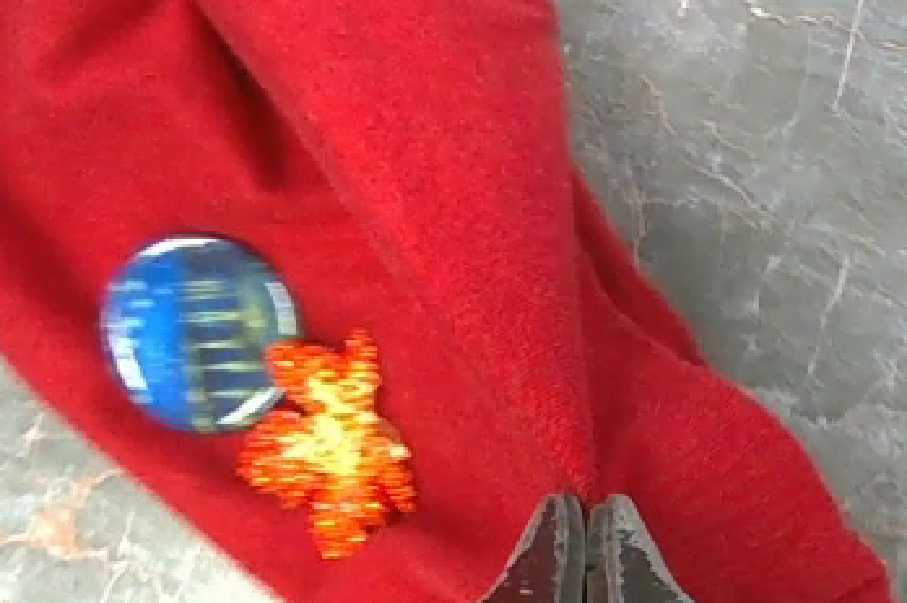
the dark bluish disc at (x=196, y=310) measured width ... 3.5 centimeters.
